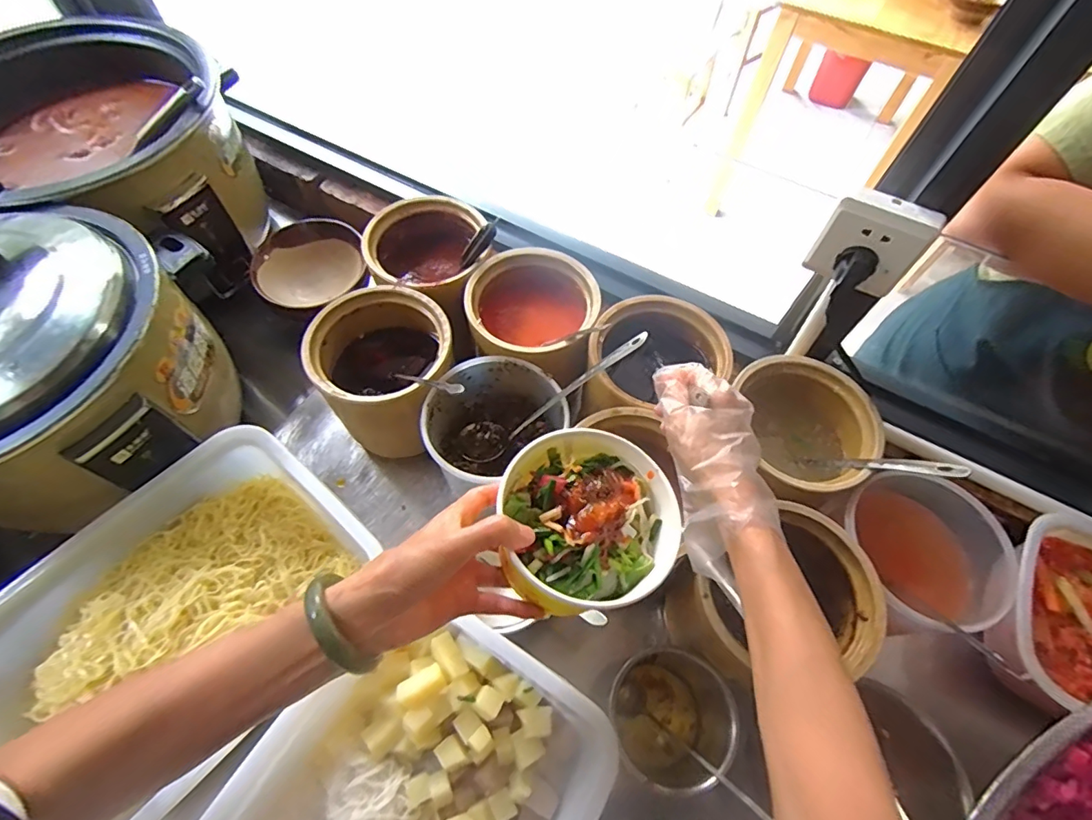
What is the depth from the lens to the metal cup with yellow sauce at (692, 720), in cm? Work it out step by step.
Edge pixels: (673, 647), (673, 796)
Actual size across the line of sight ≈ 14.6 cm
Apparent size = 796 - 647 = 149 px
Focal length ≈ 510 px
Depth = focal length · actual size / apparent size = 510 · 14.6 / 149 = 50.0 cm
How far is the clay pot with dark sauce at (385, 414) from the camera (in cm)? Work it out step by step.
Edge pixels: (386, 284), (385, 458)
Actual size across the line of sight ≈ 21.2 cm
Apparent size = √((386 - 385)² + (458 - 284)²) = 174 px
Depth = focal length · actual size / apparent size = 510 · 21.2 / 174 = 62.1 cm
